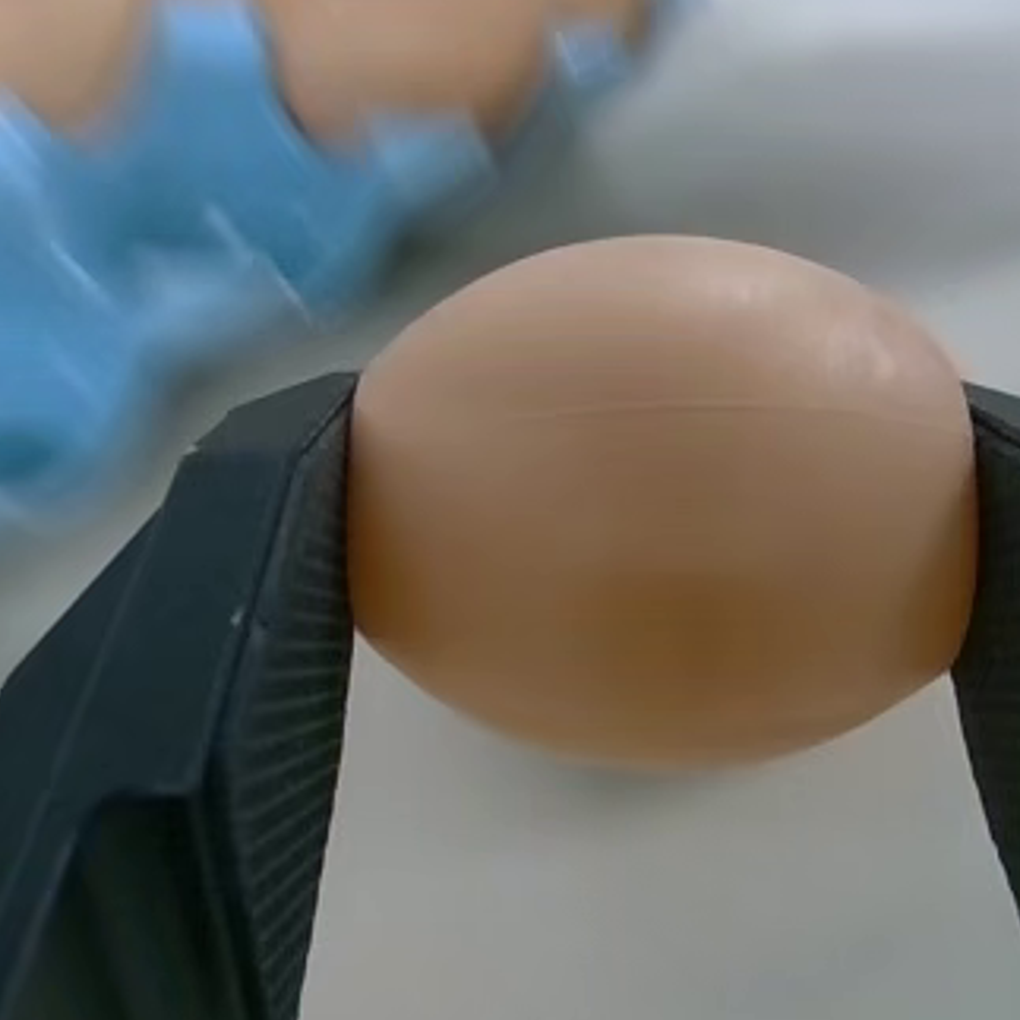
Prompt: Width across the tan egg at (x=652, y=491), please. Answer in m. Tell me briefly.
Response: I'd estimate 0.045 metres.

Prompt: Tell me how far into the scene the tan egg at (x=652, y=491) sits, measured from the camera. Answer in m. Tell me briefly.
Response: That's 0.083 metres.

